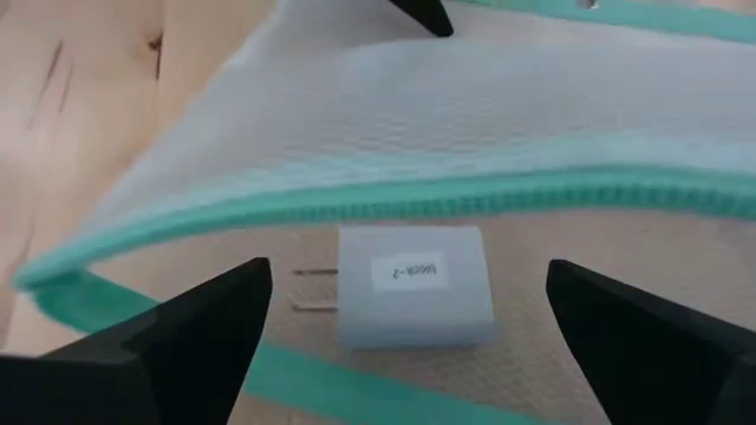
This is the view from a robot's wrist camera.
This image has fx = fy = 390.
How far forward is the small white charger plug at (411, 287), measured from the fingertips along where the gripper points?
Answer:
2 centimeters more.
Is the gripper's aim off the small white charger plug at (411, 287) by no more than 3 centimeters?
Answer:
Yes.
